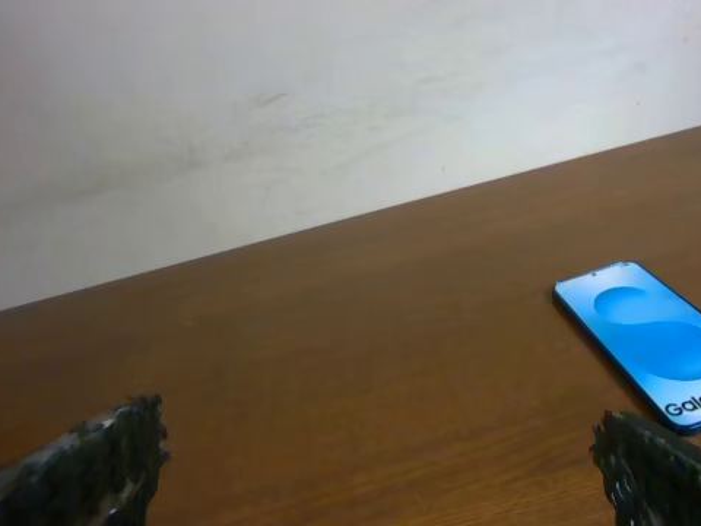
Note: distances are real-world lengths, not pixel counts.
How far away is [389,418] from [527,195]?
1.157ft

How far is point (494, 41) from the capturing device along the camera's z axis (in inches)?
21.28

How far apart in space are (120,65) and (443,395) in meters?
0.49

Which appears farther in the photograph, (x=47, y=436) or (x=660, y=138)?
(x=660, y=138)

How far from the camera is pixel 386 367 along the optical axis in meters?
0.37

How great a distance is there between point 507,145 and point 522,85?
0.07 meters

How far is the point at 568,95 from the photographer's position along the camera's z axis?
57.2 centimetres

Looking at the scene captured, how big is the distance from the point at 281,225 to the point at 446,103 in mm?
261

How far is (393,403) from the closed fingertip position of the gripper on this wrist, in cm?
24.9

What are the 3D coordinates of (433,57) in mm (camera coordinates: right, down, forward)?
(97, -240, 546)

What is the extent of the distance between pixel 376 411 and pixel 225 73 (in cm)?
41.5

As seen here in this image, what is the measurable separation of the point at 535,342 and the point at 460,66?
1.174 ft

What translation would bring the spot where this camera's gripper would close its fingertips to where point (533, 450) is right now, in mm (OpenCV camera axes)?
(101, 77, 176)

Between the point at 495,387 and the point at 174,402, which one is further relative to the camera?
the point at 174,402

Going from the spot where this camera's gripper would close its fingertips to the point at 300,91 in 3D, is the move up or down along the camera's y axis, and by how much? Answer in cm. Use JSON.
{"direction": "up", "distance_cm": 23.4}

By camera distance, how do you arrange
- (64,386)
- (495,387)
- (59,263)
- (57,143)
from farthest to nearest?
(59,263), (57,143), (64,386), (495,387)

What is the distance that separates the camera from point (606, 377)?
0.30 metres

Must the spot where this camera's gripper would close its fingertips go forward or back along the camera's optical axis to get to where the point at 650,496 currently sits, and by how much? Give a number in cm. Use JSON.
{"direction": "back", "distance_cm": 1.7}

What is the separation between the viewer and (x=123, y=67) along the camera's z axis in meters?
0.54

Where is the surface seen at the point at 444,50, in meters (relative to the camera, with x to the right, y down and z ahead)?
(0.110, -0.247, 0.543)

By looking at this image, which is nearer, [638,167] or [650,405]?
[650,405]

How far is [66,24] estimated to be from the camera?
0.52 m

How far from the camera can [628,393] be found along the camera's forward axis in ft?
0.93

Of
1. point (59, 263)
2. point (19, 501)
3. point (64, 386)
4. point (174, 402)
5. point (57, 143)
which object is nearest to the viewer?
point (19, 501)

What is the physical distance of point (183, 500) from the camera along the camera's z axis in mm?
314

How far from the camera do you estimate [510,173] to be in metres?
0.62

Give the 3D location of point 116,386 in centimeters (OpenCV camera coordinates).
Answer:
(-21.1, 11.2, 44.7)
